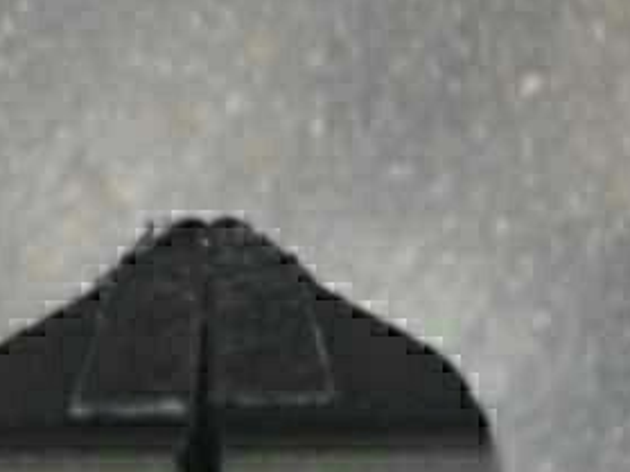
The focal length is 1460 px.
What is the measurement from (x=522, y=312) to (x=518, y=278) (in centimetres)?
1.8

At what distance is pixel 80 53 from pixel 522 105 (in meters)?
0.24

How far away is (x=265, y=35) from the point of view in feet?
2.60

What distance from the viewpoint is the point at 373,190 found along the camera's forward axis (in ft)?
2.58

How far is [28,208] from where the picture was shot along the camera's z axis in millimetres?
760

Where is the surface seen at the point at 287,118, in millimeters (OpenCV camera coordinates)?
(-15, -64, 787)

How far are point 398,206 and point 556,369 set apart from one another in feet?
0.39

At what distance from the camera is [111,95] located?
30.62 inches

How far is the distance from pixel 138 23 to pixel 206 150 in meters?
0.08

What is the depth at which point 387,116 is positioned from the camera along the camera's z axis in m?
0.79

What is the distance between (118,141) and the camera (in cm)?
77.4

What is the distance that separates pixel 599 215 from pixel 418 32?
5.50 inches

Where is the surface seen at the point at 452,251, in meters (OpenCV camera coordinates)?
(0.073, 0.008, 0.782)

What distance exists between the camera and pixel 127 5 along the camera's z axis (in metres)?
0.79

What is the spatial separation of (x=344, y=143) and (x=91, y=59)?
144 mm

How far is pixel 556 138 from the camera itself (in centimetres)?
79.5

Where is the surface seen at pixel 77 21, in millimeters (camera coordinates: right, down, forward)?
(-129, -117, 783)

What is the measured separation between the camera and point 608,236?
790 millimetres
